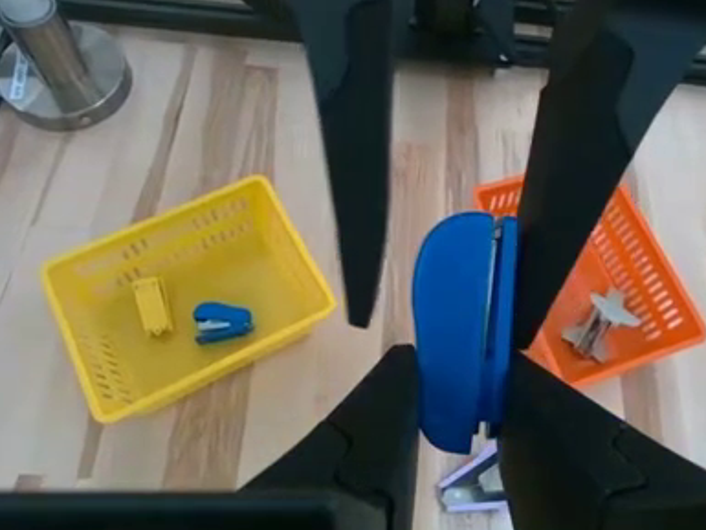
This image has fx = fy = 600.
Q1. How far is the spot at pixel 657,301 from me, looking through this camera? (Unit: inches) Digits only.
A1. 16.0

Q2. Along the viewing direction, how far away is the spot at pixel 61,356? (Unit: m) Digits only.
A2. 0.416

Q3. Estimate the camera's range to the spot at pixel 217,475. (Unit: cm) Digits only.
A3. 38.6

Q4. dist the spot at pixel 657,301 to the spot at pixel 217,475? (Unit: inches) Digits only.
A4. 12.7

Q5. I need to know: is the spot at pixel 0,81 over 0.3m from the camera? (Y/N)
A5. Y

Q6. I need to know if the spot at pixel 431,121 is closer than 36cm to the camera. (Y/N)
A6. N

